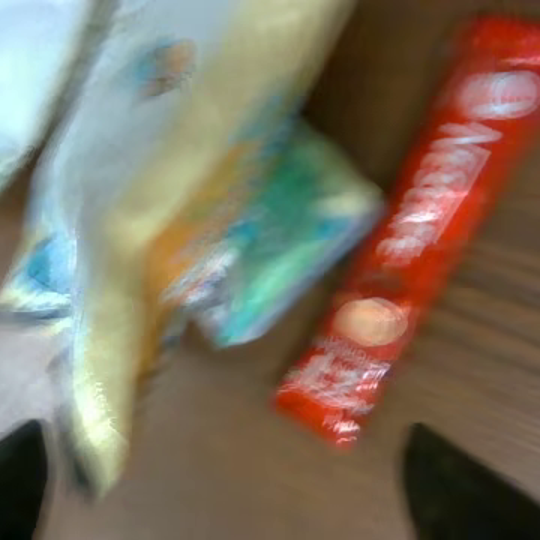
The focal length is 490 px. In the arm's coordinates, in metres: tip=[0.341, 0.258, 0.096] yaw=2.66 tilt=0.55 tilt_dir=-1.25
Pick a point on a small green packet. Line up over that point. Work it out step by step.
Small green packet: pixel (276, 225)
Spot straight below the gripper: (333, 344)
Offset right in the picture ≈ -0.015 m
Offset up in the picture ≈ 0.046 m
Picture right, in the arm's axes = (cos(yaw), sin(yaw)) = (cos(2.66), sin(2.66)) = (-0.886, 0.463)
Picture up, in the arm's axes = (-sin(yaw), cos(yaw)) = (-0.463, -0.886)
Move = offset right × picture right + offset up × picture up = -0.015 × (-0.886, 0.463) + 0.046 × (-0.463, -0.886) = (-0.008, -0.048) m
Target = tip + move = (0.341, 0.258) + (-0.008, -0.048) = (0.333, 0.210) m
Length of the move = √((-0.008)² + (-0.048)²) = 0.049 m
Lined up to begin with (within 0.02 m)? 0.049 ≥ 0.02, so no
